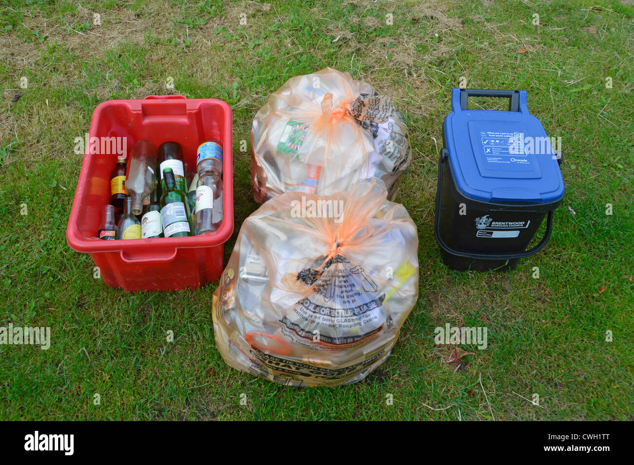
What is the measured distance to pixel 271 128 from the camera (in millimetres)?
2057

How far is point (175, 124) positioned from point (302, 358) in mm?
1417

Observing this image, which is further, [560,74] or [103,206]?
[560,74]

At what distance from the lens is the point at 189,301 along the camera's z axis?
2.11 meters

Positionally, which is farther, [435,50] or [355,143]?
[435,50]

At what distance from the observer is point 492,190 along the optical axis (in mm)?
1828

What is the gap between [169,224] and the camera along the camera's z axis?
1948mm

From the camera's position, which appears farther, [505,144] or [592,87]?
[592,87]

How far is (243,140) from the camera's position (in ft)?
8.86

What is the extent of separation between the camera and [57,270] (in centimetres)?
217

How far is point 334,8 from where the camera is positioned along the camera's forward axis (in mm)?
3318

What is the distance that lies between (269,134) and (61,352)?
1.33 metres

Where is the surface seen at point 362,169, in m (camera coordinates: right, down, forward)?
(0.20, -0.28, 1.96)

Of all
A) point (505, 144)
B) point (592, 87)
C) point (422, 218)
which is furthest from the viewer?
point (592, 87)

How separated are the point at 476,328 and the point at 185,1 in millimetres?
3053

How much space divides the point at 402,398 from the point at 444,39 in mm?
2543

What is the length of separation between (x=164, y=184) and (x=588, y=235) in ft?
7.32

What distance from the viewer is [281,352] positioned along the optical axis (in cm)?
165

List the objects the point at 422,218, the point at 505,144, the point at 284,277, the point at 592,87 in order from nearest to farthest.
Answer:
the point at 284,277, the point at 505,144, the point at 422,218, the point at 592,87

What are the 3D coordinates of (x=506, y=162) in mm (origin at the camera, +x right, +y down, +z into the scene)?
(800, -295, 1885)

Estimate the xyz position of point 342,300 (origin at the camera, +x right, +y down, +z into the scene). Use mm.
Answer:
(90, 242, 1577)

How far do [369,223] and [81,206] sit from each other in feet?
4.02

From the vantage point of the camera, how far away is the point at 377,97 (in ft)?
7.20
